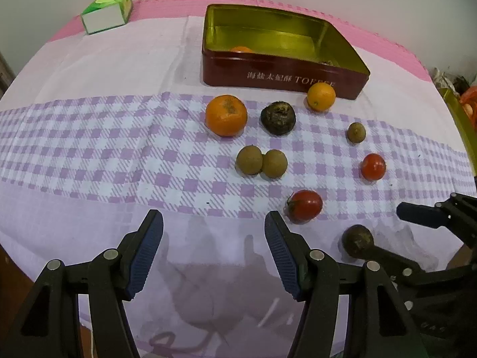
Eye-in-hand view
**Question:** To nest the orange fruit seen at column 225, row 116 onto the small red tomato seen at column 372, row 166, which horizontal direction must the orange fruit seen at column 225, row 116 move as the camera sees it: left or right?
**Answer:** Right

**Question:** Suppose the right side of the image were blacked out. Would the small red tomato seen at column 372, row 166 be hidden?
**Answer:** Yes

